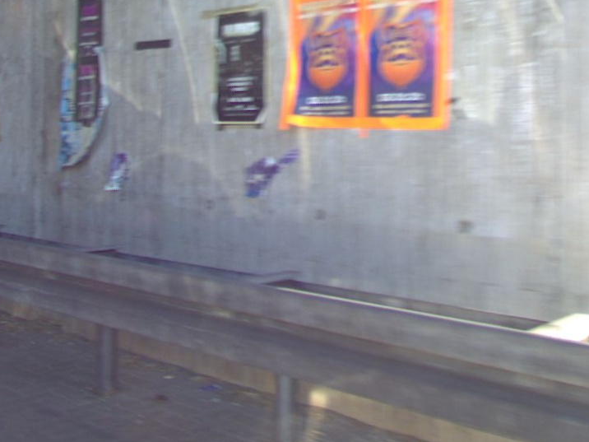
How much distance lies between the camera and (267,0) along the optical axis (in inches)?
161

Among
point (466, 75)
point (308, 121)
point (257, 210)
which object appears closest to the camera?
point (466, 75)

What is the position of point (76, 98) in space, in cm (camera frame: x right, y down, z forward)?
(-142, -78, 542)

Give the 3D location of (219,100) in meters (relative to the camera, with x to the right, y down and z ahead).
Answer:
(-0.40, -0.63, 4.44)

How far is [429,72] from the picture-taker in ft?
11.4

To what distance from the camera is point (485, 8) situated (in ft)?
10.7

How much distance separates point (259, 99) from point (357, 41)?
0.70m

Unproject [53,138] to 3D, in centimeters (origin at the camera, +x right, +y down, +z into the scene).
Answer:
(-165, -56, 576)

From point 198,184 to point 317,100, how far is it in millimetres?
996

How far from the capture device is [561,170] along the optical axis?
308cm

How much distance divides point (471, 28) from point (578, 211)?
33.5 inches

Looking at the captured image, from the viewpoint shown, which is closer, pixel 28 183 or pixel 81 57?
pixel 81 57

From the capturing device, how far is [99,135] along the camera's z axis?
5.20 metres

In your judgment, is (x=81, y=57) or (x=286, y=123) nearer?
(x=286, y=123)

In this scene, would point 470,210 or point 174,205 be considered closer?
point 470,210

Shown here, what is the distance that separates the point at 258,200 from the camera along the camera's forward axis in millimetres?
4252

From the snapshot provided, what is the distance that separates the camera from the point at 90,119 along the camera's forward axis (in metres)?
5.31

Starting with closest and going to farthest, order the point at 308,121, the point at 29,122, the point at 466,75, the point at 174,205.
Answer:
the point at 466,75 → the point at 308,121 → the point at 174,205 → the point at 29,122

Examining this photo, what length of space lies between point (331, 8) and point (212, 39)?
886 mm

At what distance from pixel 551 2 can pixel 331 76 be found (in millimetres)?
1165

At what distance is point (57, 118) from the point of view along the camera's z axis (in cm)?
571

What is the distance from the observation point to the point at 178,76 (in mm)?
4672

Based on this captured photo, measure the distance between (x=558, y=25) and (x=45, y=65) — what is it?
3897 mm
